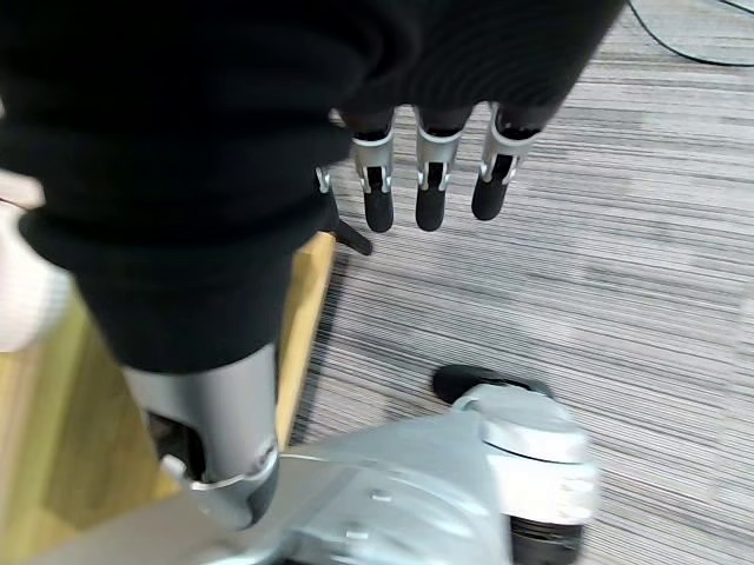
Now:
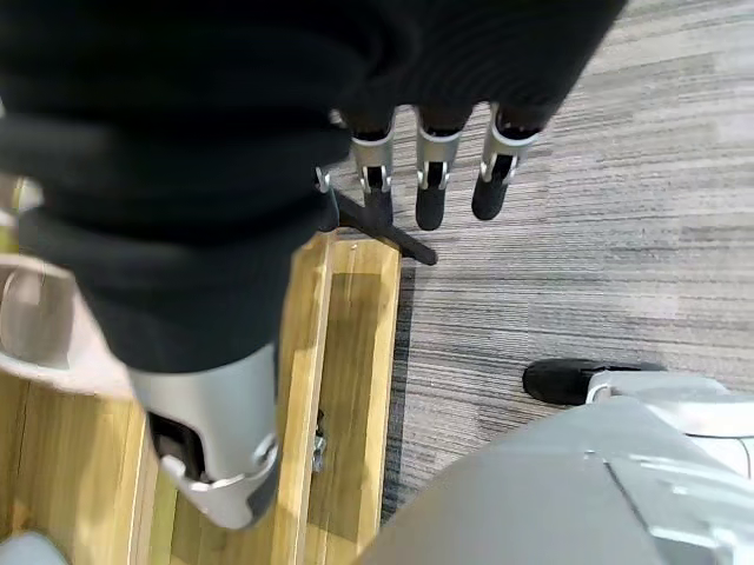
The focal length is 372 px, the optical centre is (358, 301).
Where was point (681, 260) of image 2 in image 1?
[580, 295]
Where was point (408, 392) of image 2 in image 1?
[323, 375]
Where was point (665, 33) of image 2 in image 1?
[610, 84]
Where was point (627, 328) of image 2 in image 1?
[526, 347]
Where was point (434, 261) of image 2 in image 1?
[368, 252]
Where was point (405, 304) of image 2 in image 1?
[335, 289]
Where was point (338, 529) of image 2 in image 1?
hidden
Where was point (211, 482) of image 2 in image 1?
on the gripper
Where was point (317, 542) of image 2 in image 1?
hidden
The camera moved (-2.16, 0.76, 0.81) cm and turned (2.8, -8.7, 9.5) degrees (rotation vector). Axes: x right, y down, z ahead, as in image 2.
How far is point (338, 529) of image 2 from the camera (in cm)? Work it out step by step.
Same point in image 1: hidden, so can't triangulate
Estimated depth ≈ 58.7 cm
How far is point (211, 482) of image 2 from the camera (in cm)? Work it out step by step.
Same point in image 1: it moves with the camera, so can't triangulate
Estimated depth ≈ 6.3 cm
